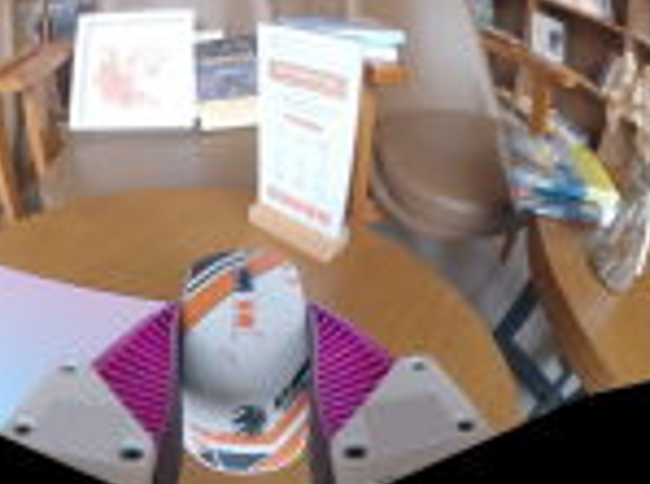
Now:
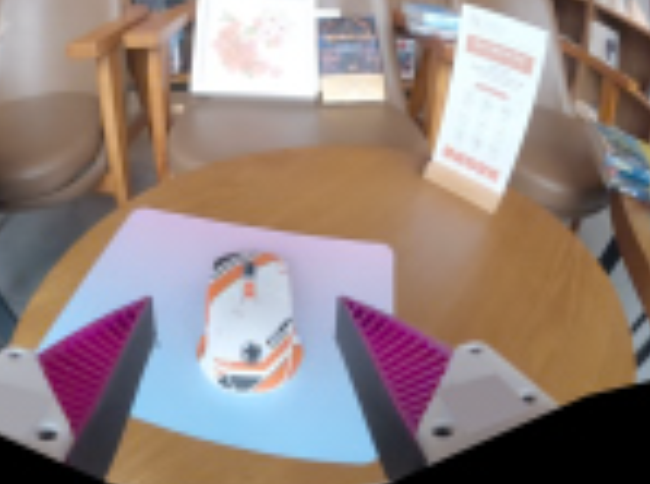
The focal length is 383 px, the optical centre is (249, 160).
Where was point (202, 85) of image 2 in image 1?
[82, 120]
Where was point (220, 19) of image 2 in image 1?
[100, 52]
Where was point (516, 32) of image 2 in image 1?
[322, 50]
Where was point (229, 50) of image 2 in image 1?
[108, 83]
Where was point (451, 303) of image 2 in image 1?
hidden
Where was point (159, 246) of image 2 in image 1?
out of view
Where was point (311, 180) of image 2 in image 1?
[123, 229]
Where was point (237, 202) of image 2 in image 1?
[46, 254]
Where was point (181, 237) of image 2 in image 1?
out of view
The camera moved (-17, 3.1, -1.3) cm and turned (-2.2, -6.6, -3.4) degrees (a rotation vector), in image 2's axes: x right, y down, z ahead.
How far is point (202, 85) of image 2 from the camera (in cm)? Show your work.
Same point in image 1: (82, 120)
Lens distortion: too large to triangulate
Depth by eye ≈ 86.0 cm
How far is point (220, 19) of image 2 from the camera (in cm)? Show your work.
Same point in image 1: (100, 52)
Lens distortion: too large to triangulate
Depth by eye ≈ 87.3 cm
